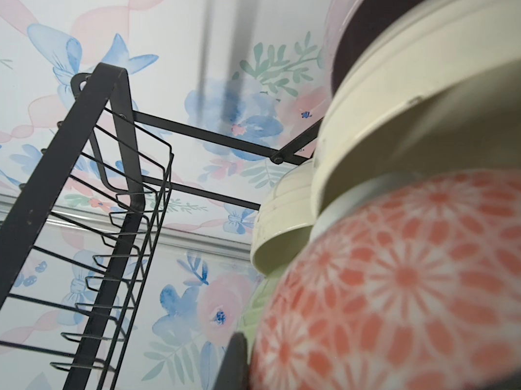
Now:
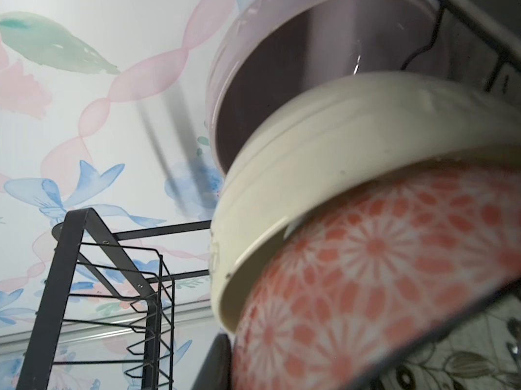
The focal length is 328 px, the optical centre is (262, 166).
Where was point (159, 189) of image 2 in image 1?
[181, 97]
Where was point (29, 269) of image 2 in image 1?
[16, 128]
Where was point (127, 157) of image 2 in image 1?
[165, 51]
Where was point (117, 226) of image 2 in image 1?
hidden
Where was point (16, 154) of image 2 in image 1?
out of view
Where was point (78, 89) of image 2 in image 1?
out of view
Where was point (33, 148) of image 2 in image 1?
out of view
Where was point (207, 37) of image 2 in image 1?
out of view
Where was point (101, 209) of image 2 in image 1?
hidden
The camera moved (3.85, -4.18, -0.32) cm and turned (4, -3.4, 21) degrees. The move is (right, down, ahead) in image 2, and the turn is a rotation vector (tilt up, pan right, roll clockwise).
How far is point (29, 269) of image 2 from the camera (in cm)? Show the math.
In image 1: (16, 128)
Lens distortion: small, but non-square pixels can throw off triangulation
Depth by eye ≈ 54.1 cm
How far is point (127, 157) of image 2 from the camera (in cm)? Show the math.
In image 1: (165, 51)
Lens distortion: small, but non-square pixels can throw off triangulation
Depth by eye ≈ 37.9 cm
